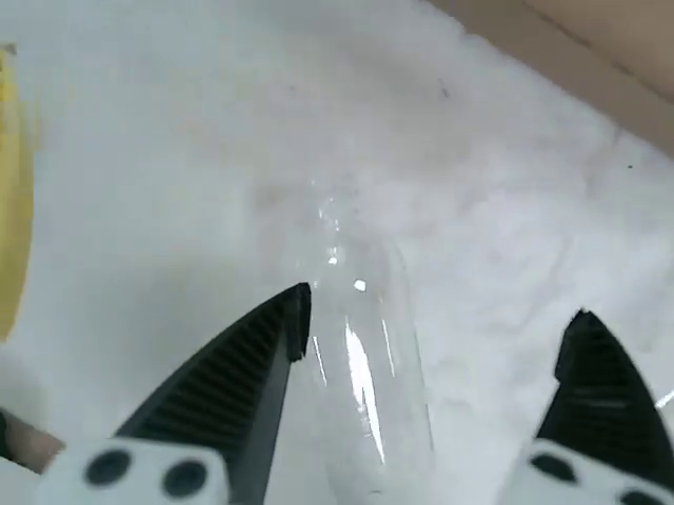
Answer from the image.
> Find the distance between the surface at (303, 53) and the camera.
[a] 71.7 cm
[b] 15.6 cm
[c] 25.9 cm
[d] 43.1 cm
[b]
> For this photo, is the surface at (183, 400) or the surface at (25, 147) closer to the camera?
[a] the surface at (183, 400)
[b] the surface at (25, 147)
[a]
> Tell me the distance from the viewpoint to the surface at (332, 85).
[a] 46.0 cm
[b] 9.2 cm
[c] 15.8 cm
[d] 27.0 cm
[c]
